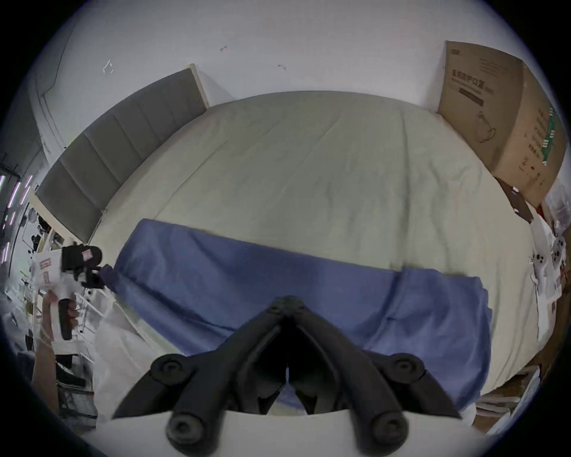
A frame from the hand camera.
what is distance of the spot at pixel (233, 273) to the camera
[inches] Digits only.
8.5
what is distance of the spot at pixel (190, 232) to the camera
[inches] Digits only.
10.7
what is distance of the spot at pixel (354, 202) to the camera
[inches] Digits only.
9.9
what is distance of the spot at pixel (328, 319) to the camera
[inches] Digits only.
6.5
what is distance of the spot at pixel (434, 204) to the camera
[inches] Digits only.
8.8
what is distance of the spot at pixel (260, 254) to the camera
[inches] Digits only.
9.0
